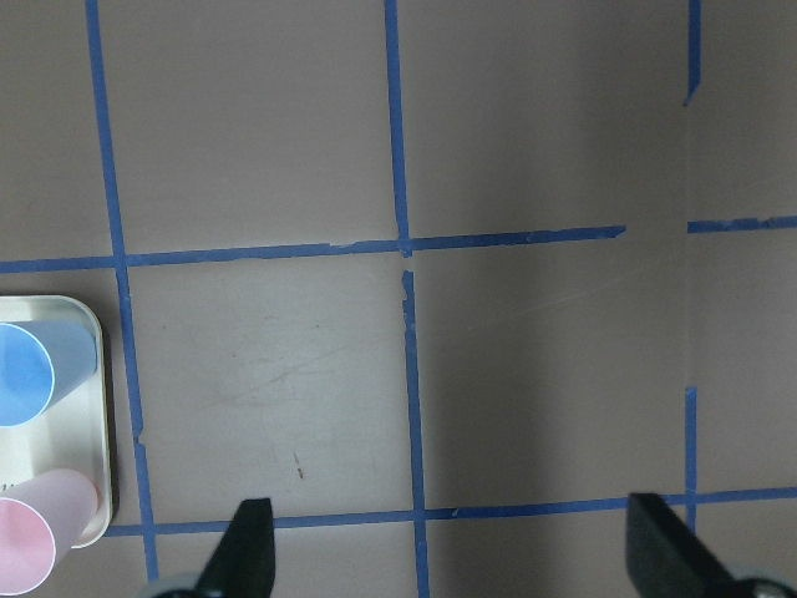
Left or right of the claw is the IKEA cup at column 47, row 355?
left
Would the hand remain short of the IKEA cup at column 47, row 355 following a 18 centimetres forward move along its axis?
yes
